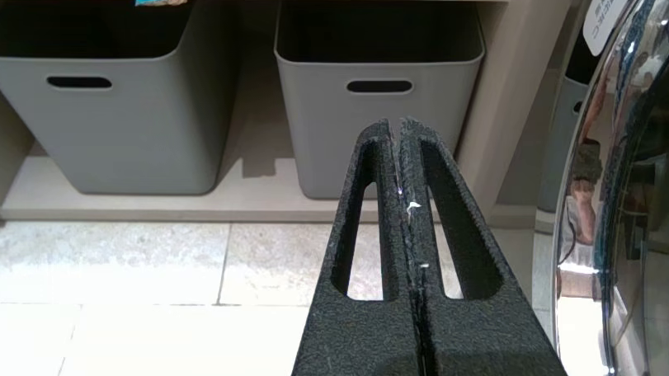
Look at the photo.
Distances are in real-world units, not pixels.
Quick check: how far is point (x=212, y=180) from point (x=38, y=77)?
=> That's roughly 11.7 inches.
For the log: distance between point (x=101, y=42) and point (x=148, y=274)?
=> Estimated: 15.0 inches.
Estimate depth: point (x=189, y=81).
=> Around 27.5 inches.
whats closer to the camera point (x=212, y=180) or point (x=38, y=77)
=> Point (x=38, y=77), it seems.
